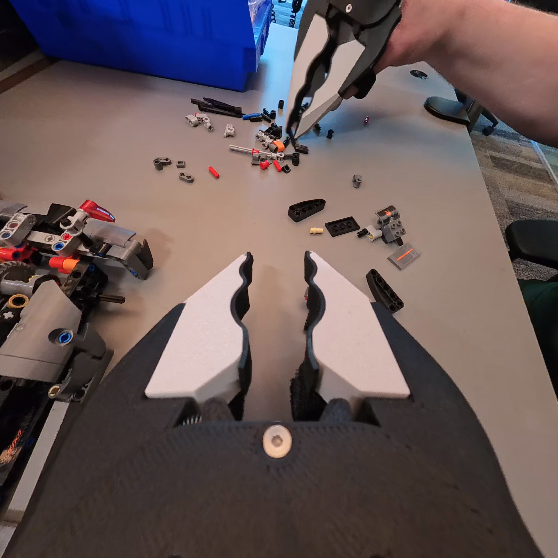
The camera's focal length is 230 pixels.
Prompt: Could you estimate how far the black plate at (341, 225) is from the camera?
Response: About 23.0 cm

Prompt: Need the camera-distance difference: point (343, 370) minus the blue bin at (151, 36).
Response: About -21.6 cm

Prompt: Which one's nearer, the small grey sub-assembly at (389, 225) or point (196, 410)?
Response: Point (196, 410)

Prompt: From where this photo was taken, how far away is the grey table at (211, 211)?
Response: About 22.1 cm

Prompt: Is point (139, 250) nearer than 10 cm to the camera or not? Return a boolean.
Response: False

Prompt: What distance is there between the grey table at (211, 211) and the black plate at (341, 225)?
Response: About 12.7 cm

